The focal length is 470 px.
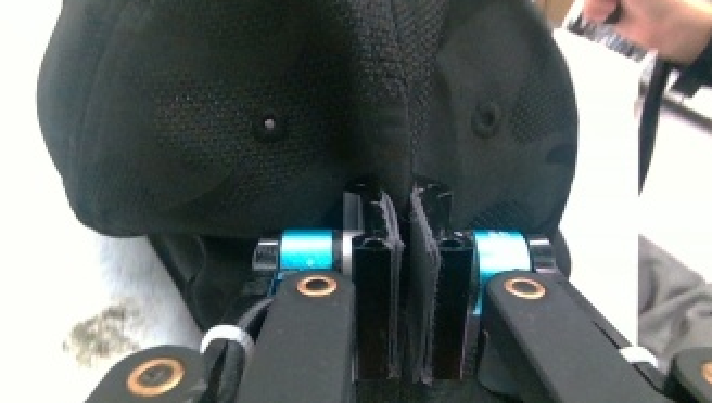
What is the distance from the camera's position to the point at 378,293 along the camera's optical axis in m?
0.09

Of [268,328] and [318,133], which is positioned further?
[318,133]

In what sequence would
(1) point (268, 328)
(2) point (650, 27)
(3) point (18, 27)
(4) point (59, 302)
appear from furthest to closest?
(2) point (650, 27) > (3) point (18, 27) > (4) point (59, 302) > (1) point (268, 328)

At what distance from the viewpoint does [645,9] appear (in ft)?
1.57

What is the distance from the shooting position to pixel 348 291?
0.07 meters

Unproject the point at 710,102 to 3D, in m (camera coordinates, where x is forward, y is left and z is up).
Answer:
(2.734, -2.055, 0.571)

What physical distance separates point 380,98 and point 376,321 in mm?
44

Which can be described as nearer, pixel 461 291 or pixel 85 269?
pixel 461 291

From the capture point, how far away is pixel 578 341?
6.3cm

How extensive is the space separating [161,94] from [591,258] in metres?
0.24

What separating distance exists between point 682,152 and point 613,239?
2401 millimetres

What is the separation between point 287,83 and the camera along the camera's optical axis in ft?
0.32

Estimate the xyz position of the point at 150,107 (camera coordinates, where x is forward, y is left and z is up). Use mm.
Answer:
(113, 50, 23)

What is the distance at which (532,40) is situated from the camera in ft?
0.39

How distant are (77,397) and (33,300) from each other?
4.0 cm

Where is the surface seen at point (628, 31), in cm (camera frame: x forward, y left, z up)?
(51.1, -29.4, 18.4)

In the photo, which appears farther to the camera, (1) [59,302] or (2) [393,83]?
(1) [59,302]

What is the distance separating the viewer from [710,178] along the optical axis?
209.4cm

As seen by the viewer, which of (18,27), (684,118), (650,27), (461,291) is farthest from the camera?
(684,118)

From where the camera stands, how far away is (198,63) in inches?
3.67

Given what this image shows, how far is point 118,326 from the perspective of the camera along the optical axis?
0.16 metres

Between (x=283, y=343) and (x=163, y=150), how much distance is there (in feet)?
0.24

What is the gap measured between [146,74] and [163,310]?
0.09 metres
